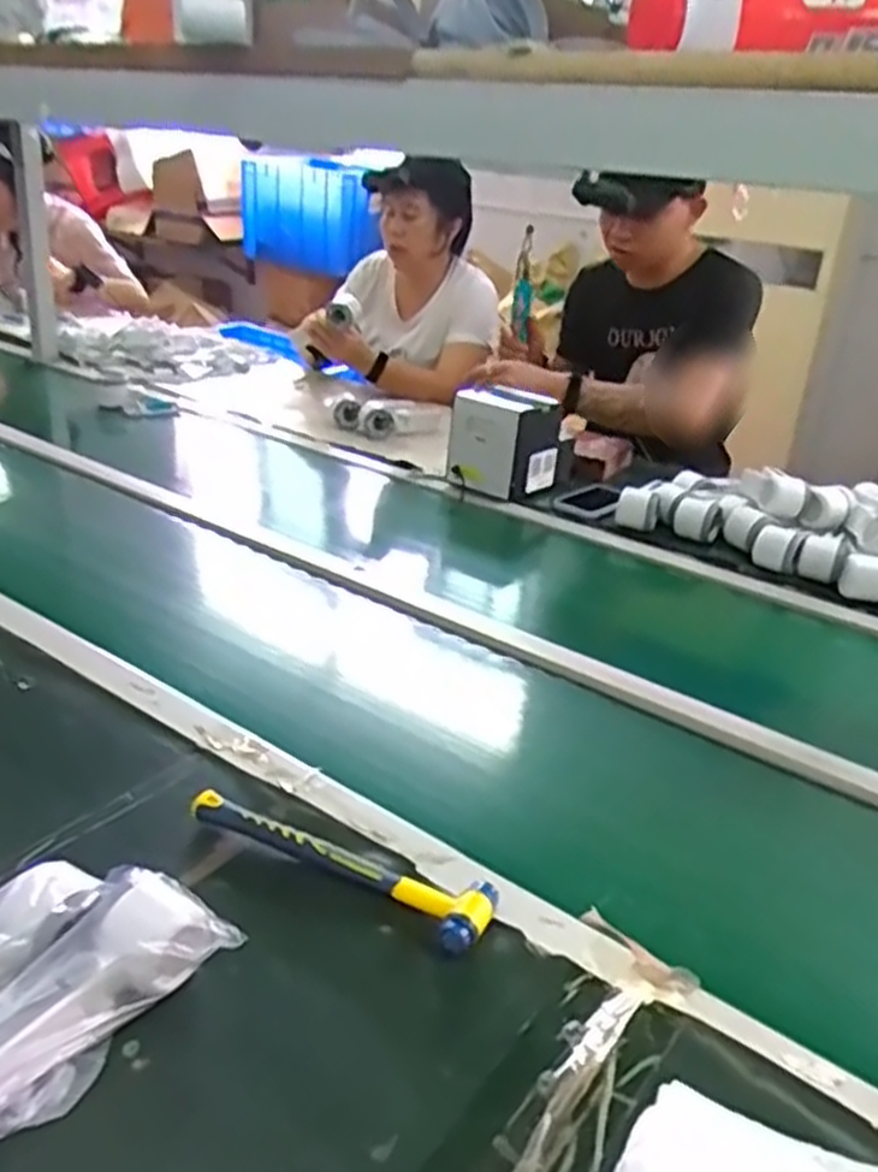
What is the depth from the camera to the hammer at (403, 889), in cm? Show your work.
Edges: (193, 816), (493, 918)
Physical size across the view ≈ 23.5 cm
Size in pixels = √((493 − 193)² + (918 − 816)²) = 317 px
Focal length ≈ 930 px
Depth = focal length × physical size / size in pixels = 930 × 23.5 / 317 = 68.9 cm
